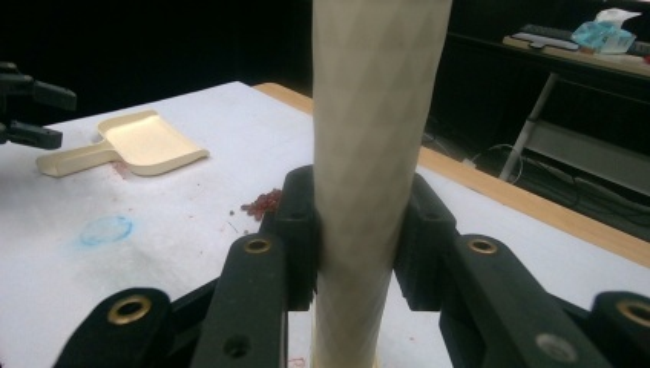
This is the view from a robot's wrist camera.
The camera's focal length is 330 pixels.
<question>Less than 290 cm between the lens and the spot at (x=282, y=63)?
(A) No
(B) Yes</question>
<answer>(B)</answer>
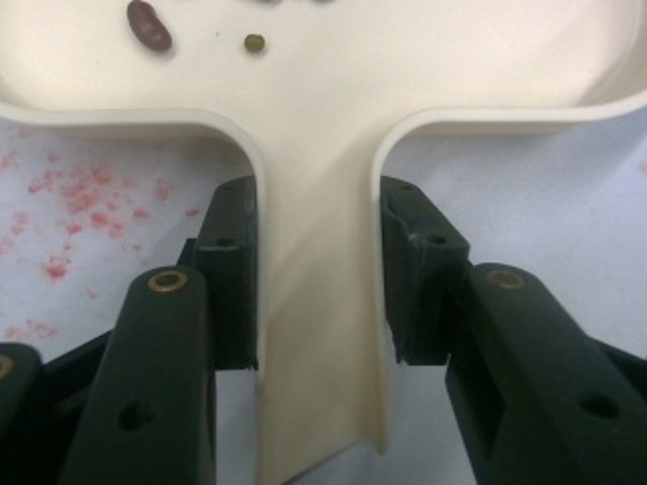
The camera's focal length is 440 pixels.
<question>Less than 6 cm between the lens and the spot at (x=504, y=219)?
(A) Yes
(B) No</question>
<answer>(B)</answer>
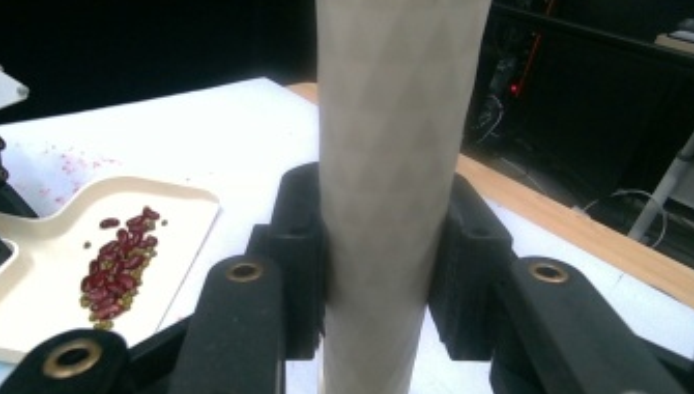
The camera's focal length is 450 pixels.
<question>Less than 3.4 cm between the lens and the spot at (x=237, y=285)?
(A) No
(B) Yes</question>
<answer>(A)</answer>
